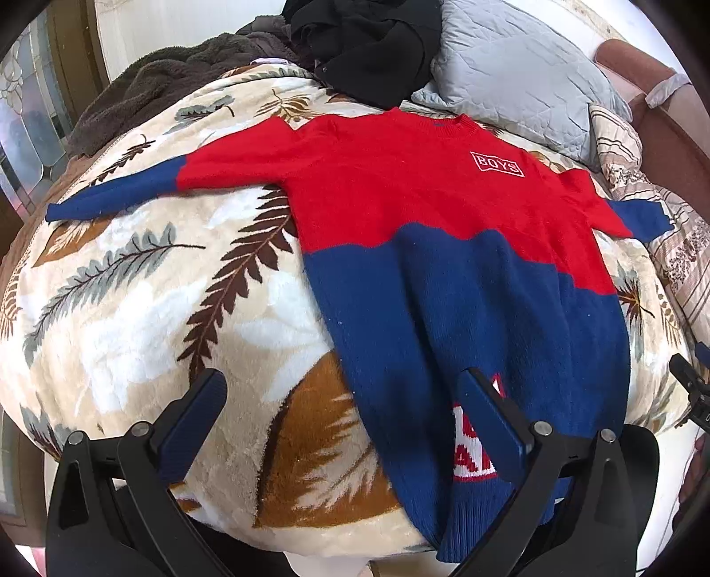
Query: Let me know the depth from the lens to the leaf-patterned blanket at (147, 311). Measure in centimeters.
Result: 16.8 cm
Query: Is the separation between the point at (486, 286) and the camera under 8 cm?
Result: no
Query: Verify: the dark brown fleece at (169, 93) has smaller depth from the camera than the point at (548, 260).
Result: no
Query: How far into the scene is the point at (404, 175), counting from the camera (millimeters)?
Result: 261 mm
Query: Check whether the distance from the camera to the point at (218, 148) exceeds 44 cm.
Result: no
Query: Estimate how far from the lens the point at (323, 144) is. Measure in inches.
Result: 10.8 in
